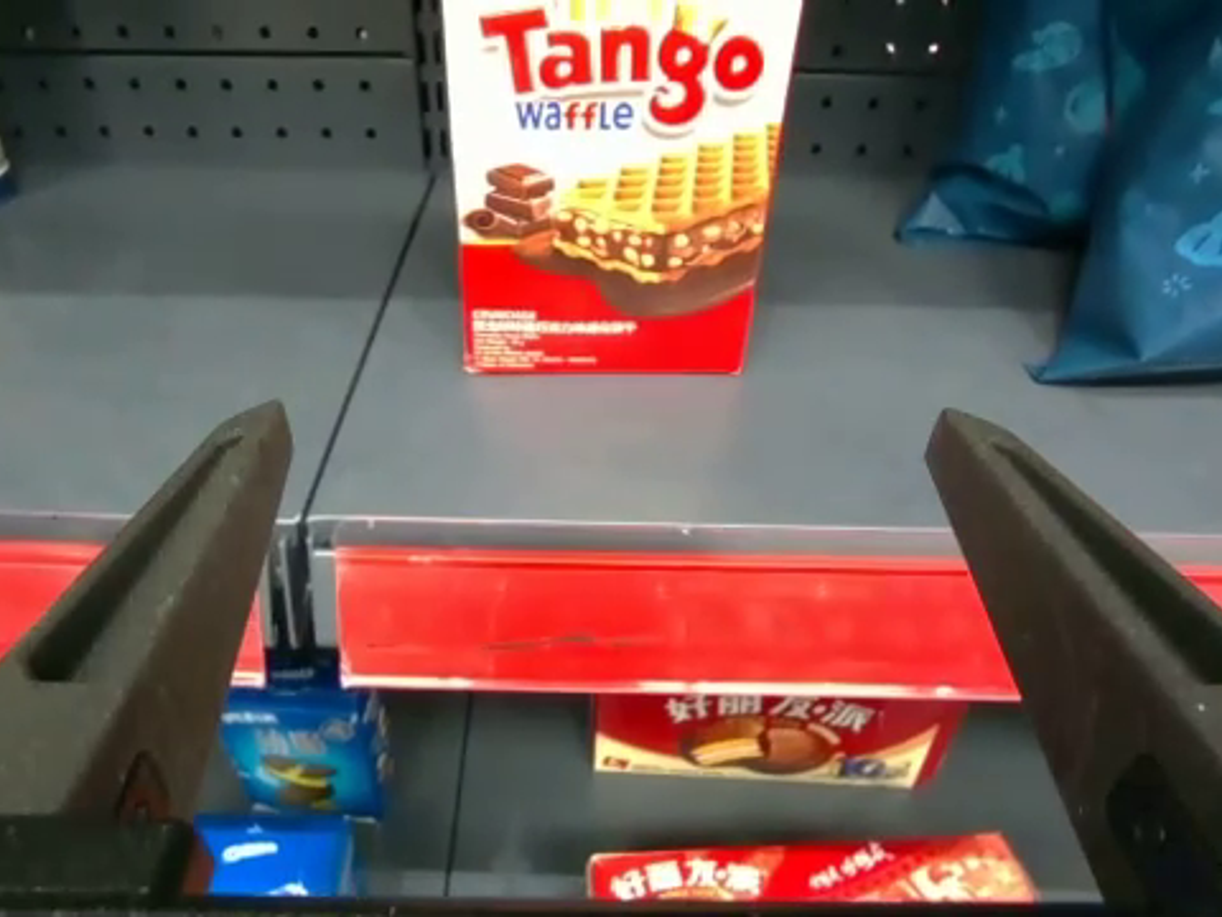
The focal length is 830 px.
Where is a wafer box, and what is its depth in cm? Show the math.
Location: (612, 177)
Edge pixels: (456, 187), (775, 187)
Size in the image = 775 - 456 = 319 px
Real size ≈ 10.8 cm
Depth = focal length * real size / size in the image = 830 * 10.8 / 319 = 28.1 cm
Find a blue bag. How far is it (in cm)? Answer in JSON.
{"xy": [1185, 177], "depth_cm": 29.2}
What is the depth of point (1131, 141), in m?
0.325
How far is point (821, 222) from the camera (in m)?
0.437
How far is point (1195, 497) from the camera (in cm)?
25.9
